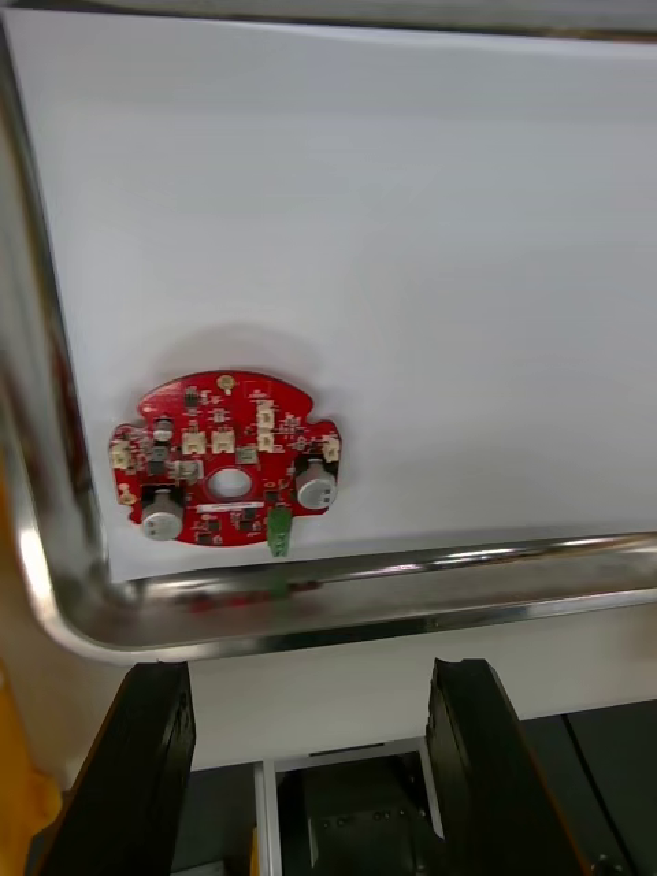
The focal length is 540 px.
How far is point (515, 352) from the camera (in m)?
0.23
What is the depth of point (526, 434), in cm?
24.6
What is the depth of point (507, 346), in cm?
22.7
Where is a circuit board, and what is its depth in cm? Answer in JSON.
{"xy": [208, 457], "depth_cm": 21.4}
